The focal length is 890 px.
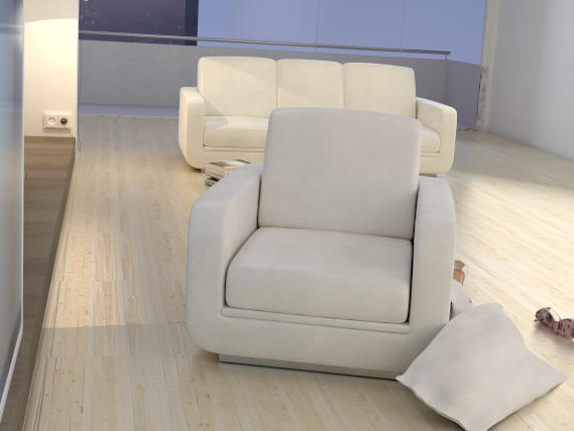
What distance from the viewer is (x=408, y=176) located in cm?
354

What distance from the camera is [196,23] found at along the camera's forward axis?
17360mm

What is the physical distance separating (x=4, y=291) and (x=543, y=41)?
7870 mm

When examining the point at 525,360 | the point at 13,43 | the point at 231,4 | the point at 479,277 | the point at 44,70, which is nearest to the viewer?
the point at 13,43

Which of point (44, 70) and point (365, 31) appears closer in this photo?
point (44, 70)

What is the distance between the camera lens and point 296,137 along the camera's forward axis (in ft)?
11.9

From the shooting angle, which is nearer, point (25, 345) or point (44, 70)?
point (25, 345)

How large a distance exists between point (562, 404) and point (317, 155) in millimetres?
1324

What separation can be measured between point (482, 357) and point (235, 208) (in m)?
1.00

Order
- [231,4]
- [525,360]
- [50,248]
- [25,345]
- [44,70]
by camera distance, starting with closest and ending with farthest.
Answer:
1. [25,345]
2. [525,360]
3. [50,248]
4. [44,70]
5. [231,4]

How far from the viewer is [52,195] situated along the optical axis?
4996 millimetres

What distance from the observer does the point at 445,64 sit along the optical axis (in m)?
10.3

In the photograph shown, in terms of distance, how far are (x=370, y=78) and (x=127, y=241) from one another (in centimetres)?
346

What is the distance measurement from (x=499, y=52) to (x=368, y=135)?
712 cm

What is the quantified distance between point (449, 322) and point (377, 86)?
476 cm

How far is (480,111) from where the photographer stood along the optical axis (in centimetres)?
1049

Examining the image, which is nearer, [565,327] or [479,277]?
[565,327]

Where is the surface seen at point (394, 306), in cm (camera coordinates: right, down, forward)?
(37, 31, 303)

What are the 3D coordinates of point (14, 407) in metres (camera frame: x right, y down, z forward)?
(-0.72, 0.50, 2.42)

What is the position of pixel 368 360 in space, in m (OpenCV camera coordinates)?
(0.28, 0.50, 3.10)

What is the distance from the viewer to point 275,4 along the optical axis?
9.77 m

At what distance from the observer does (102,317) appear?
360cm

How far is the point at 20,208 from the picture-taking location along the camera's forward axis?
2.77m
